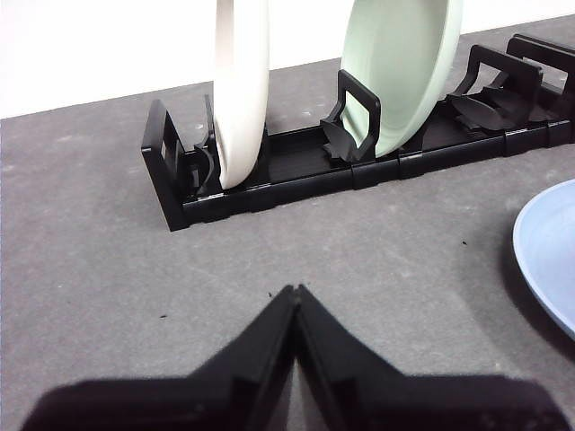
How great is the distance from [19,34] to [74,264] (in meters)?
0.46

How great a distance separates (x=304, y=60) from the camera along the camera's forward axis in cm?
69.9

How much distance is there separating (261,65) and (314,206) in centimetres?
13.1

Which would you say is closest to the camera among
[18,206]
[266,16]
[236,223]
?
[266,16]

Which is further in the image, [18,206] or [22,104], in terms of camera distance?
[22,104]

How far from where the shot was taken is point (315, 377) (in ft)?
0.28

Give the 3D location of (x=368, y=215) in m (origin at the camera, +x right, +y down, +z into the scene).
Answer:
(0.062, 0.000, 0.341)

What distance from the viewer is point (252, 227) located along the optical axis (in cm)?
34.5

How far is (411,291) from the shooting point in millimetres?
270

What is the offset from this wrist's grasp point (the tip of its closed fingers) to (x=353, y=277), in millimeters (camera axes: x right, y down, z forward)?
(40, 14, 162)

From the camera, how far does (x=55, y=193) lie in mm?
433

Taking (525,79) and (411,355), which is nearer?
(411,355)

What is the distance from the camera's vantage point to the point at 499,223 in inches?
12.39

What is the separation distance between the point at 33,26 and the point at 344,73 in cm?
49.0

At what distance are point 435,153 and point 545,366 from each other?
0.21 meters

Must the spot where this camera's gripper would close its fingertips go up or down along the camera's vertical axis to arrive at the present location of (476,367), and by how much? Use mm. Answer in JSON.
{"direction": "down", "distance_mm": 52}

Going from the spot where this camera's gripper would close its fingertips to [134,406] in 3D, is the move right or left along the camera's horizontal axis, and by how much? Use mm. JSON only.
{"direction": "left", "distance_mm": 22}

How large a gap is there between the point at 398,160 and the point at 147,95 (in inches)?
18.26

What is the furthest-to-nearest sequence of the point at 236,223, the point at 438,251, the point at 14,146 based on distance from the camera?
the point at 14,146 → the point at 236,223 → the point at 438,251

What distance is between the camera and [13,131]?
599mm

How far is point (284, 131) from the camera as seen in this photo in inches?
19.52

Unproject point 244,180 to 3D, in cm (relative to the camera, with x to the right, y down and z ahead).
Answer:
(-4.3, -3.1, 35.4)

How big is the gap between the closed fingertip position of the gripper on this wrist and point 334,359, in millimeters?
40

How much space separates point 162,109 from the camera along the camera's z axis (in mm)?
405

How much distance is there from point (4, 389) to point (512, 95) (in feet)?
1.55

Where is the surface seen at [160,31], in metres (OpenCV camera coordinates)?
(-0.207, -0.285, 0.634)

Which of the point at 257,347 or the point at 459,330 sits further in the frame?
the point at 459,330
